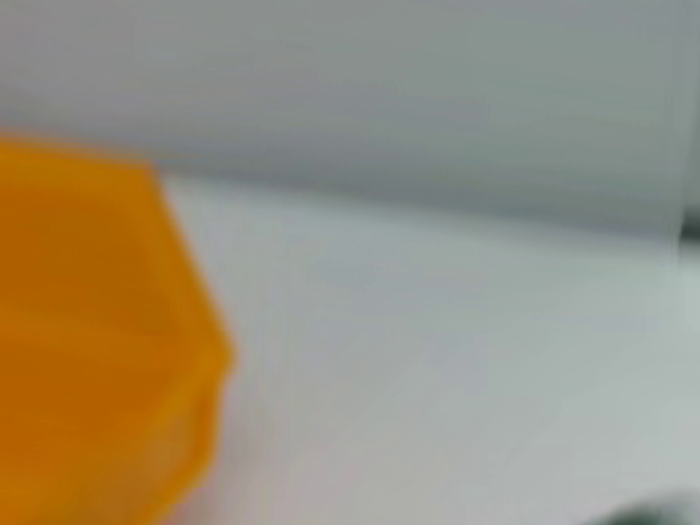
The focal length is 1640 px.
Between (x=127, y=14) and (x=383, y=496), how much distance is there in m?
0.39

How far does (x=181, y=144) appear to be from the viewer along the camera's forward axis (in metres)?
0.90

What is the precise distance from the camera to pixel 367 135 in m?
0.88

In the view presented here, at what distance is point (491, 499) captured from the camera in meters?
0.59

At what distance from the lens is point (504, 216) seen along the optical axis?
35.01 inches

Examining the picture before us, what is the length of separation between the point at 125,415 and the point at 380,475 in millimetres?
103

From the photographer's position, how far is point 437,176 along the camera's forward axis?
34.89 inches

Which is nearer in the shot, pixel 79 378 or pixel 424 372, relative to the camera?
pixel 79 378

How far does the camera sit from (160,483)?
0.51m

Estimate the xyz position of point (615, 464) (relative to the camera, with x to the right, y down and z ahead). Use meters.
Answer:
(0.099, 0.076, 0.617)

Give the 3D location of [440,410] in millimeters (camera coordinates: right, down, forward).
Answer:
(36, 58, 651)

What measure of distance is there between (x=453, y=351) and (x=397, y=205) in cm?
20.6

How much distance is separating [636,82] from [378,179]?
150 mm

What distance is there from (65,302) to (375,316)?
213 millimetres

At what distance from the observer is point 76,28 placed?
0.89 m

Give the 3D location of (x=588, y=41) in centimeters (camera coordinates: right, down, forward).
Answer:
(12.4, -11.5, 84.6)

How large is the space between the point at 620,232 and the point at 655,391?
218mm

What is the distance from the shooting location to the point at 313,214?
84.7cm

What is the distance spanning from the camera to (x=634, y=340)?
72.4 cm
